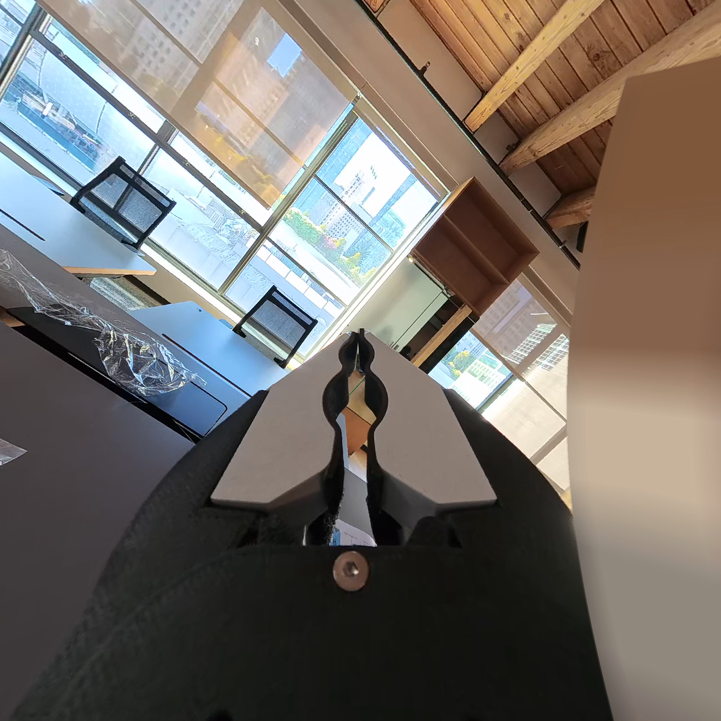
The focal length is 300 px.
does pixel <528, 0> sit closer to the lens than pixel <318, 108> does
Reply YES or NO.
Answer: YES.
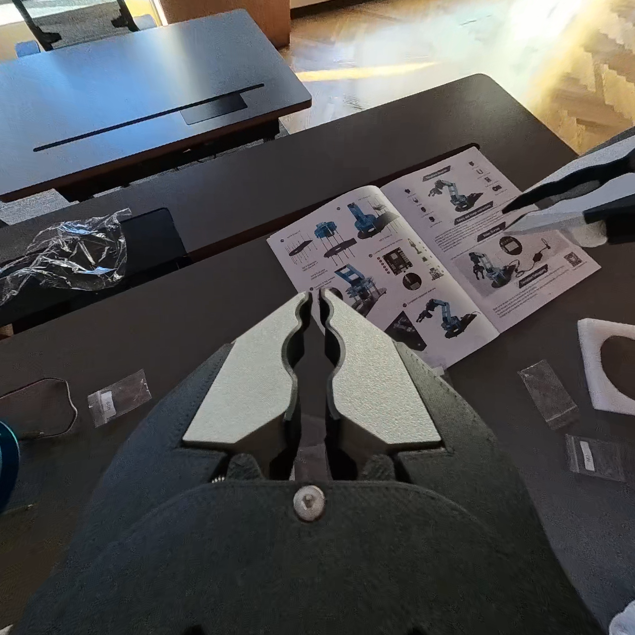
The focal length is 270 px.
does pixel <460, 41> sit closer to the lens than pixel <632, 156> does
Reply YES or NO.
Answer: NO.
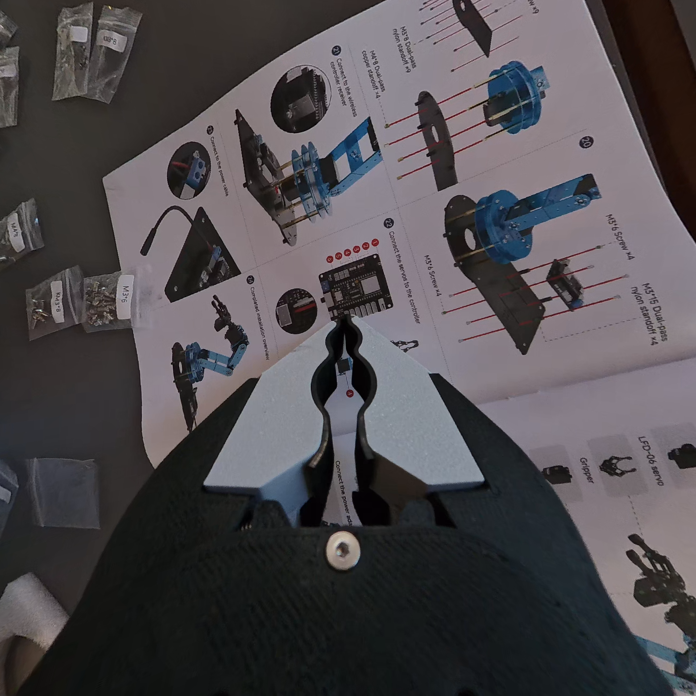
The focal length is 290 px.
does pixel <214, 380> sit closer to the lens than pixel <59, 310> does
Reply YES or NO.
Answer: YES.
